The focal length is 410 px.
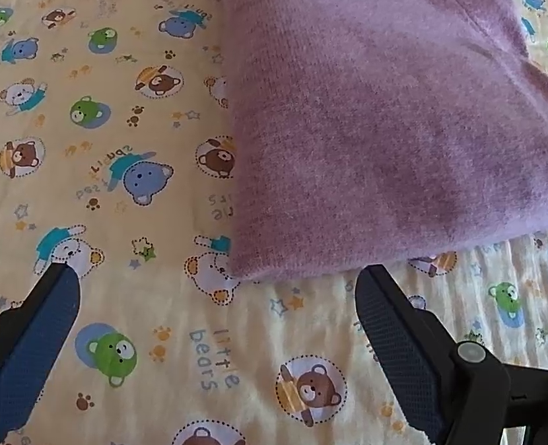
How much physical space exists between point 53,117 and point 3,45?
0.110 meters

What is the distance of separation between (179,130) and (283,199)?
0.330 ft

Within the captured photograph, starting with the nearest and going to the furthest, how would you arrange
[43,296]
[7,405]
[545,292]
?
[7,405] → [43,296] → [545,292]

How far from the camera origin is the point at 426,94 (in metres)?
0.194

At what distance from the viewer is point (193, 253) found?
211 millimetres

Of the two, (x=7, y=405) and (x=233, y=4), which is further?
(x=233, y=4)

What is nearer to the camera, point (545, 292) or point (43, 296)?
point (43, 296)

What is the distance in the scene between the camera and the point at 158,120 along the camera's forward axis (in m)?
0.248

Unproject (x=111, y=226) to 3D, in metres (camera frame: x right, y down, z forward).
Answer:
(-0.089, 0.004, 0.212)

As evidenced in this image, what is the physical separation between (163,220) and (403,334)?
0.158 meters

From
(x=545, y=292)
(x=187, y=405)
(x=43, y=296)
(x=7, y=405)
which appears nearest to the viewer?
(x=7, y=405)

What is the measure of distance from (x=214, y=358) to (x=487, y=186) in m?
0.158

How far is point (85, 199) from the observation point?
0.710ft

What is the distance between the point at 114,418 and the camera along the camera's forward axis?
0.162 metres

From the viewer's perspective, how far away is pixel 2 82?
0.807ft

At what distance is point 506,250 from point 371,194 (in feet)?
0.385

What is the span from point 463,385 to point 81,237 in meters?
0.197

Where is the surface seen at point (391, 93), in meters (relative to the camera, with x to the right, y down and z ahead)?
(0.061, -0.063, 0.192)

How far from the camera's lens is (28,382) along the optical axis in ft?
0.240

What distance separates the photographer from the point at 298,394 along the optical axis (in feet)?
0.592

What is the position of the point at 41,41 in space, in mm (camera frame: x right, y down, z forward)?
(-188, -143, 268)

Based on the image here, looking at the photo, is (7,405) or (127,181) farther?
(127,181)

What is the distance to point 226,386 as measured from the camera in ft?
0.587
